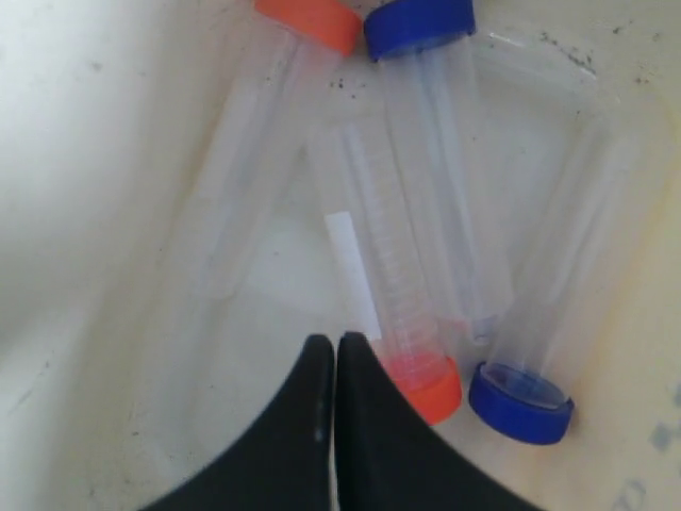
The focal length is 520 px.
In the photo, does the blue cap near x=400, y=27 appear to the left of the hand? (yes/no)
no
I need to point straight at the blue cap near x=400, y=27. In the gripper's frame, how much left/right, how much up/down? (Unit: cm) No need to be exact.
2 cm right / 8 cm up
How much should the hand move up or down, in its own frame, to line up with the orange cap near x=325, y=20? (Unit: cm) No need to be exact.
8 cm up
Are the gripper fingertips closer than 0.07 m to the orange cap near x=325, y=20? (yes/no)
no
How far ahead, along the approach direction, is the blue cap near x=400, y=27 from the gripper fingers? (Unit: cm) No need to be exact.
approximately 7 cm
